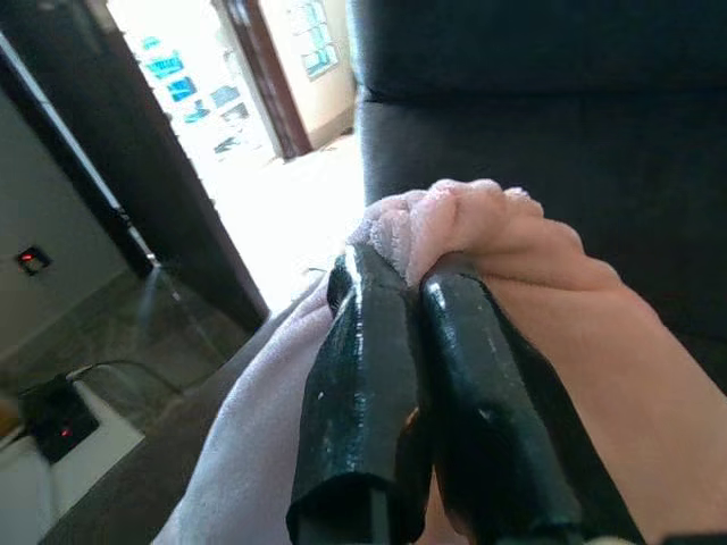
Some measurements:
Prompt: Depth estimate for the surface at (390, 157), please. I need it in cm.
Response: Roughly 52 centimeters.

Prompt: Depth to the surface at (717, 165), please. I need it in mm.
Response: Its depth is about 344 millimeters.

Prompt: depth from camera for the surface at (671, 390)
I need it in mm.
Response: It's 101 millimeters away.

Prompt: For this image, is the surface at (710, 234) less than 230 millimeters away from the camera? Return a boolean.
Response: False

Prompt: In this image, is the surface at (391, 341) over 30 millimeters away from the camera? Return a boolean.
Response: True

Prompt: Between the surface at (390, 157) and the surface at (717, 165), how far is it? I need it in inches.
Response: ~12 inches

